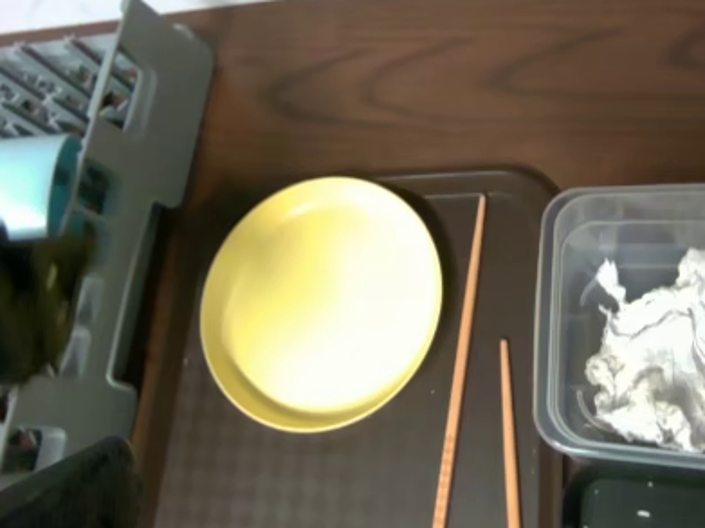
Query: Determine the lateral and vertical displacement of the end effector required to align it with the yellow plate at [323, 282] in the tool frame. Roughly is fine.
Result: Move the gripper 7cm left and 11cm down.
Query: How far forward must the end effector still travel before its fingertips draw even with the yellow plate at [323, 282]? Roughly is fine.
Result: Something like 32cm.
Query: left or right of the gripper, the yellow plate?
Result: Hmm, left.
